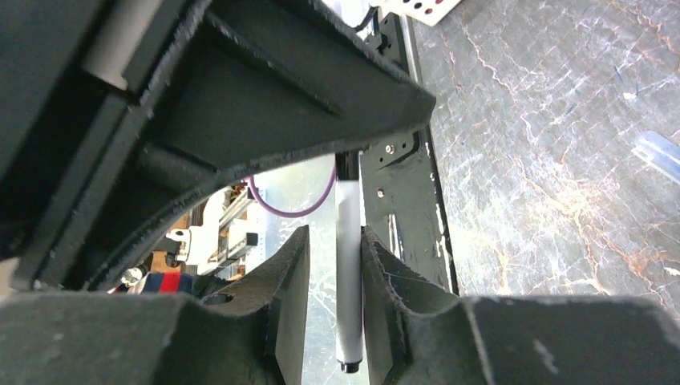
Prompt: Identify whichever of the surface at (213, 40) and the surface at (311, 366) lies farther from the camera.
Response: the surface at (311, 366)

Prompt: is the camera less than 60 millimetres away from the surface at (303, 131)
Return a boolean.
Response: false

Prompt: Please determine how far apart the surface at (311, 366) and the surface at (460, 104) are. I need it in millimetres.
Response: approximately 407 millimetres

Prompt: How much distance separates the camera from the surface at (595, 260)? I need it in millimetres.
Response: approximately 226 millimetres

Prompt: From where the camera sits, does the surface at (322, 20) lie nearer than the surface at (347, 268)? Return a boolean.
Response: true

